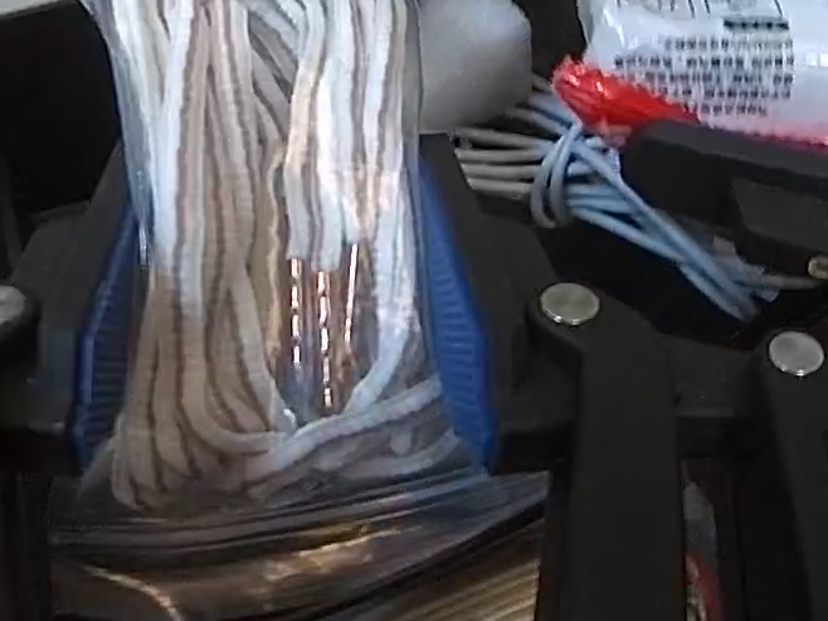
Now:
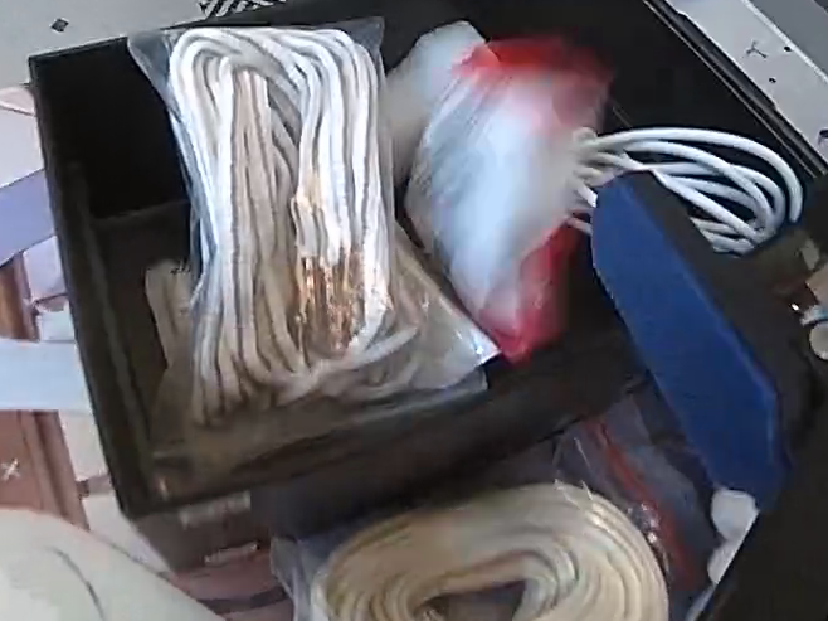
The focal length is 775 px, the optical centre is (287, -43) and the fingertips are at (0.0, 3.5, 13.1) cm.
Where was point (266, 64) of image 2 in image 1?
out of view
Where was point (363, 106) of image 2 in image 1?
[383, 46]
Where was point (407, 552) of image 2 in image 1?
out of view
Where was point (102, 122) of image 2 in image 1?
[25, 103]
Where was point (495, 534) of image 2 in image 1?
[521, 611]
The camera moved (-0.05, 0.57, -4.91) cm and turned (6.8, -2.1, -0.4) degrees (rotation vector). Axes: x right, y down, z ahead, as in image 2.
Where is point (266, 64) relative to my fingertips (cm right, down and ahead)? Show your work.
Same point in image 1: out of view, so can't triangulate
Depth by eye ~ 18.9 cm
Right of the camera = (x - centre x) * depth / focal length = (266 - 287) * 18.9 / 775 = -0.5 cm
Down from the camera = (y - centre y) * depth / focal length = (64 - (-43)) * 18.9 / 775 = 2.6 cm
From the fingertips = (right, down, depth) - fingertips = (-0.5, 2.6, 18.9) - (0.0, 3.5, 13.1) = (-0.5, -0.9, 5.8) cm
Between the fingers? no
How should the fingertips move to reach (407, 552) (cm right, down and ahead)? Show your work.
Same point in image 1: out of view, so can't triangulate
Depth by eye ~ 13.3 cm
Right of the camera ~ 2.7 cm
Down from the camera ~ 13.2 cm
From the fingertips = (right, down, depth) - fingertips = (2.7, 13.2, 13.3) - (0.0, 3.5, 13.1) = (2.7, 9.7, 0.2) cm
Between the fingers? no
